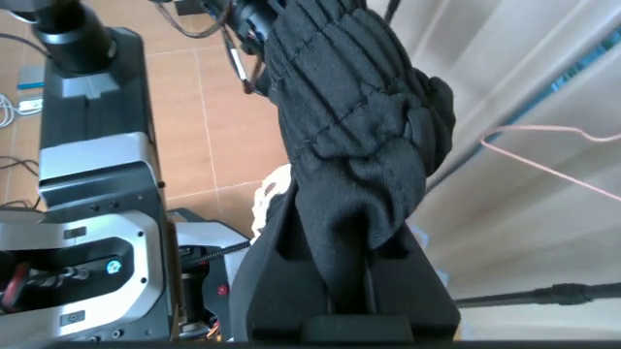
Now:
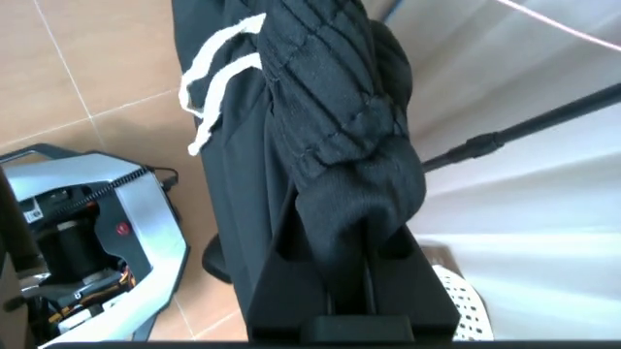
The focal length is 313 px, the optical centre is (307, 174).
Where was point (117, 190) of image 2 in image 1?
[226, 256]
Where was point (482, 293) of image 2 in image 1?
out of view
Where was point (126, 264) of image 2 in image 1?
[216, 321]
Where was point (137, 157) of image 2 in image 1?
[245, 231]
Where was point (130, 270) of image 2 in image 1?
[218, 328]
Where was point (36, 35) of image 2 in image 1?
[197, 125]
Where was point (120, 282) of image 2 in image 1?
[207, 337]
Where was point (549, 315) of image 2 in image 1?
out of view
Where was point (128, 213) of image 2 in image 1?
[229, 278]
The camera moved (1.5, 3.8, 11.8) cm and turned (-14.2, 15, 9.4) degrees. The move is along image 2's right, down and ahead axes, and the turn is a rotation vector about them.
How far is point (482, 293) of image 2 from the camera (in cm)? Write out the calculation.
In image 1: out of view, so can't triangulate
Estimated depth ≈ 91.9 cm
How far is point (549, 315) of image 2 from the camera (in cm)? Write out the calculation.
In image 1: out of view, so can't triangulate
Estimated depth ≈ 73.2 cm
